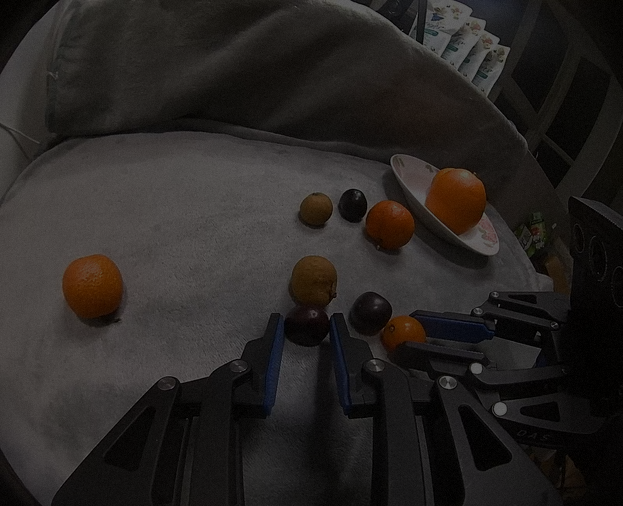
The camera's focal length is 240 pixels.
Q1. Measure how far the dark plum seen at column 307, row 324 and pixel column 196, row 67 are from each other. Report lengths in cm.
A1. 25 cm

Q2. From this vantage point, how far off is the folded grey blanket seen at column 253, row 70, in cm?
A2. 19 cm

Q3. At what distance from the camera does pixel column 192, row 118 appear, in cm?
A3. 22 cm

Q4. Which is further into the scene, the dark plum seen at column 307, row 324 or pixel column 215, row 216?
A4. pixel column 215, row 216

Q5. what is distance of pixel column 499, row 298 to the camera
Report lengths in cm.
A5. 13 cm

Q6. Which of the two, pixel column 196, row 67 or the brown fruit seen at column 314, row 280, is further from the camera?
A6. pixel column 196, row 67

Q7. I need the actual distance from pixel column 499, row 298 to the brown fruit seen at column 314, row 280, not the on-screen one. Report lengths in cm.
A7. 13 cm

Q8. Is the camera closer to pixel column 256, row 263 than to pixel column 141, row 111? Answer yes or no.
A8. yes

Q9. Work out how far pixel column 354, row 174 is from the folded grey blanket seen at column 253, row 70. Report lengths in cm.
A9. 16 cm

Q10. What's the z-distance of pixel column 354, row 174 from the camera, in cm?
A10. 26 cm

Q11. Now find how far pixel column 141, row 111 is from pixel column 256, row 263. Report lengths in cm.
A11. 22 cm

